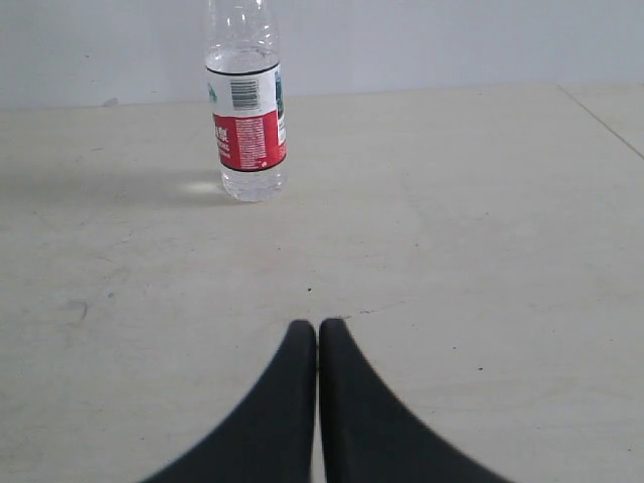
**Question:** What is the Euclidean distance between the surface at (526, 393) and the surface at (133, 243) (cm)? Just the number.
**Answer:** 32.2

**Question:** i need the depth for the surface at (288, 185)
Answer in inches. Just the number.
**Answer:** 19.4

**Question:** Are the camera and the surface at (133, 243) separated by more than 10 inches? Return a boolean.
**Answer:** True

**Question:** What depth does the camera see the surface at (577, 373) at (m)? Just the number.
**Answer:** 0.311

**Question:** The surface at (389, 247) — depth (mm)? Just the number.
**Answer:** 413

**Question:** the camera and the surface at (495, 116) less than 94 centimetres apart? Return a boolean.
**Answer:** True

